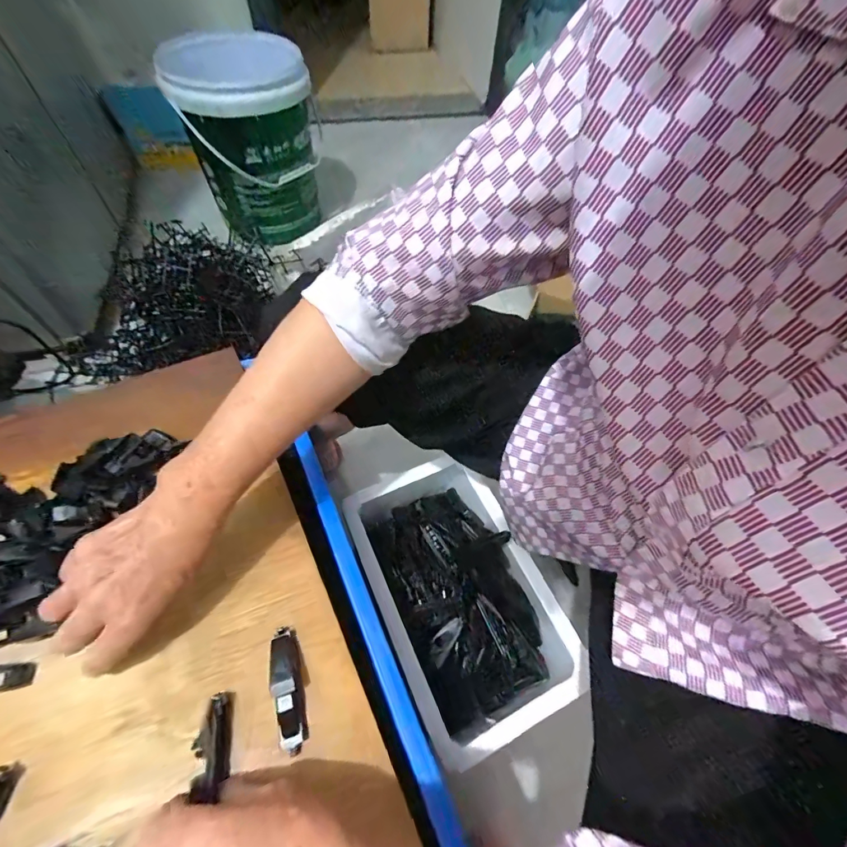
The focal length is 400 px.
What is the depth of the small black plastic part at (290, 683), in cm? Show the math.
Opposite edges: (284, 626), (291, 756)
True size ≈ 9.9 cm
Size in pixels = sqrt((291 - 284)^2 + (756 - 626)^2) = 130 px
Depth = focal length * true size / size in pixels = 400 * 9.9 / 130 = 30.5 cm
